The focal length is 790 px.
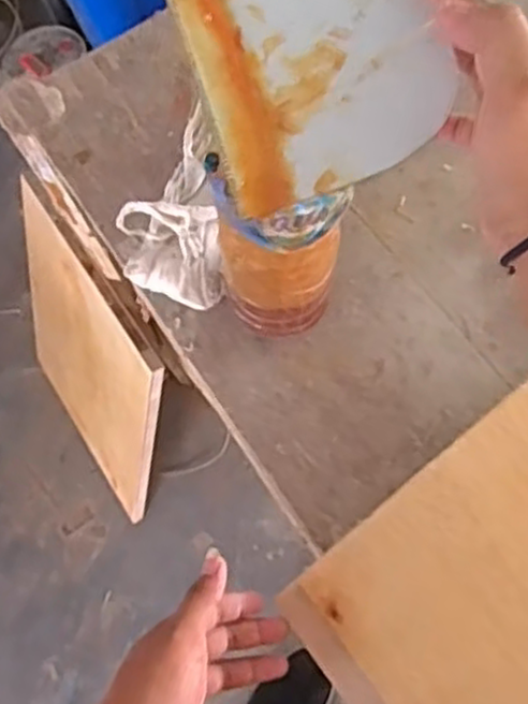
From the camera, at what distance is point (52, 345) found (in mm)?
1425

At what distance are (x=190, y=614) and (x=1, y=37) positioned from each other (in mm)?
1856

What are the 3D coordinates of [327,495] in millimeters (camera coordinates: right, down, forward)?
(49, 108, 617)

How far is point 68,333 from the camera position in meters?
1.307

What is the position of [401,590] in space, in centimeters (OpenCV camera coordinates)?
(9.3, 15.9, 54.6)

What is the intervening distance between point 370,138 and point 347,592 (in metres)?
0.321

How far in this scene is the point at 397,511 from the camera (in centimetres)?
56.2

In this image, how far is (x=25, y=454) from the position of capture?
1.524 meters

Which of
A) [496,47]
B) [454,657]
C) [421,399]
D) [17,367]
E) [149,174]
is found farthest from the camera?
[17,367]

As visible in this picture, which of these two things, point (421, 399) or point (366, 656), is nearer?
point (366, 656)

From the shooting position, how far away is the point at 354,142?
354mm

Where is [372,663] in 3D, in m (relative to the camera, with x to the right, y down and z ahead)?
(0.071, 0.199, 0.531)

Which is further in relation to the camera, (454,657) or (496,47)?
(454,657)

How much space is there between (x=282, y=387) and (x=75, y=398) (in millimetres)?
912

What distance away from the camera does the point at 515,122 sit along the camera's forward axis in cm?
29.1

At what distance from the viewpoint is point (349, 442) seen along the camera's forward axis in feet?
2.074

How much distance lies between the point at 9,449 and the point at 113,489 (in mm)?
233

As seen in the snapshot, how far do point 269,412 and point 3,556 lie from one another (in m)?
0.999

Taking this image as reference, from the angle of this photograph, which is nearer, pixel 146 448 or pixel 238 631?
pixel 238 631

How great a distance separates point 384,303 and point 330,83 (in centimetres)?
32.6

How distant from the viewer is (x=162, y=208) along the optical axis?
2.178 ft

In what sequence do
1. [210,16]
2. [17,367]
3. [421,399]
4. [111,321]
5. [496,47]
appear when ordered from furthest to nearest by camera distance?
[17,367], [111,321], [421,399], [210,16], [496,47]

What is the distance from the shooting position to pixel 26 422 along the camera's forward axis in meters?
1.541
